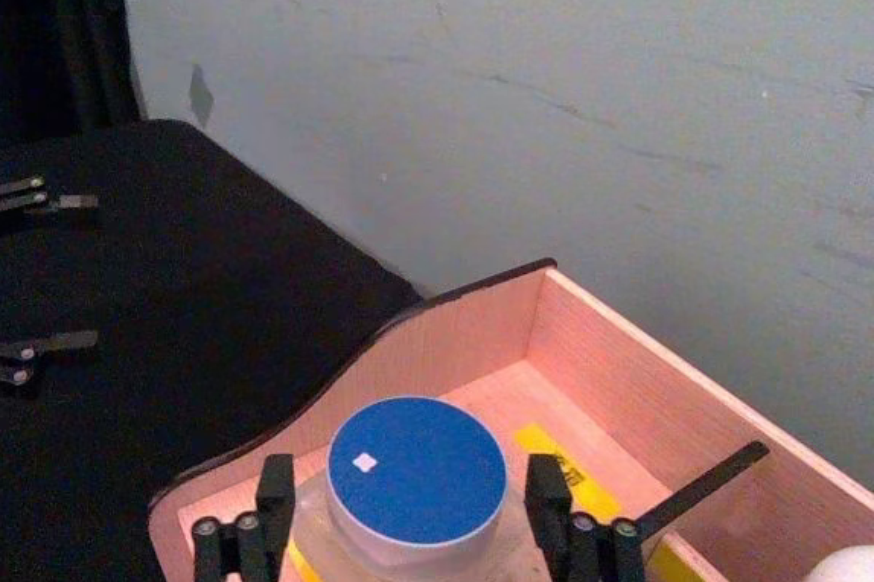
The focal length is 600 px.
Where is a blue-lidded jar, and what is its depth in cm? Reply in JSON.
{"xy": [414, 489], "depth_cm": 14.7}
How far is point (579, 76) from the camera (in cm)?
30.3
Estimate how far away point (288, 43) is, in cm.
51.0
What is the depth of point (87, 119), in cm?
84.3
